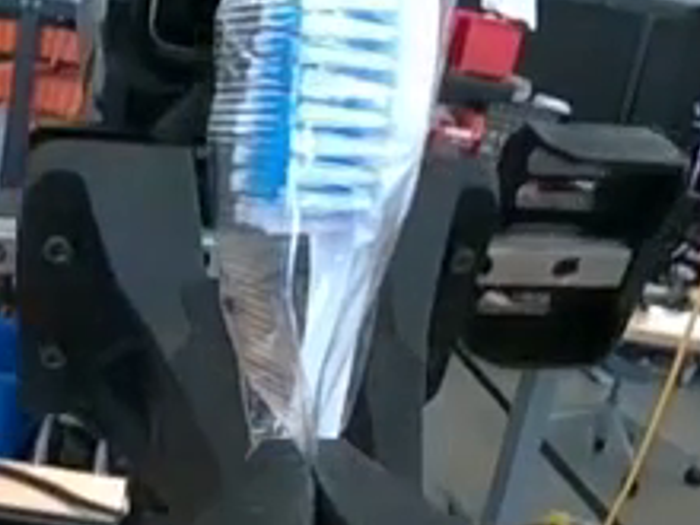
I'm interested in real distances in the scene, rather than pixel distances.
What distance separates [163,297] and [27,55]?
8.009 feet

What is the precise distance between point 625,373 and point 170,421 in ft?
13.23

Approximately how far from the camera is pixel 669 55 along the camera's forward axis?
4.55 meters

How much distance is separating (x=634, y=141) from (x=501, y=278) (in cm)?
3.9

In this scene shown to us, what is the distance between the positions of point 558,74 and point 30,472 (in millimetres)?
3954

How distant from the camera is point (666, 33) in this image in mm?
4541

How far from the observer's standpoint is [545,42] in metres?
4.46

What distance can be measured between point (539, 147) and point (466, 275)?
33mm

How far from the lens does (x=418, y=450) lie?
0.541 ft

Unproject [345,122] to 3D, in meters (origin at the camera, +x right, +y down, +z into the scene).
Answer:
(-0.001, -0.014, 0.107)

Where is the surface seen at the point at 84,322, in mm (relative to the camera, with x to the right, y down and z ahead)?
(-49, 11, 184)

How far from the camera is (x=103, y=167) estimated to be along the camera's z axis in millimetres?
177

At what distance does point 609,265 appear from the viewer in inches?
9.21

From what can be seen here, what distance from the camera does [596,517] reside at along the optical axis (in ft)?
10.44

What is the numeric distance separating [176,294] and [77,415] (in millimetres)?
39

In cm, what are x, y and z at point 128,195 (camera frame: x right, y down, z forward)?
(-3.9, -1.2, 17.7)

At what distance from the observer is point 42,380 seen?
19.2cm

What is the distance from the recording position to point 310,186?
10.7 centimetres
